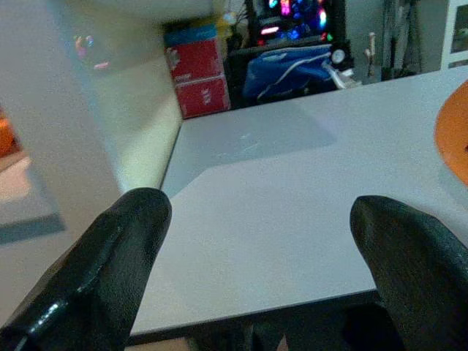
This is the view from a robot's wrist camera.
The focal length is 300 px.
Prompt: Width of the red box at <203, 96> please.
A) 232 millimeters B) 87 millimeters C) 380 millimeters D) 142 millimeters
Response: B) 87 millimeters

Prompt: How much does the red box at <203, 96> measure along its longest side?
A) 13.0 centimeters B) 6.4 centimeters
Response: A) 13.0 centimeters

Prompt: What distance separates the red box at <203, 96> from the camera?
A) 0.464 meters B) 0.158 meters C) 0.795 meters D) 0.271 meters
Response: C) 0.795 meters

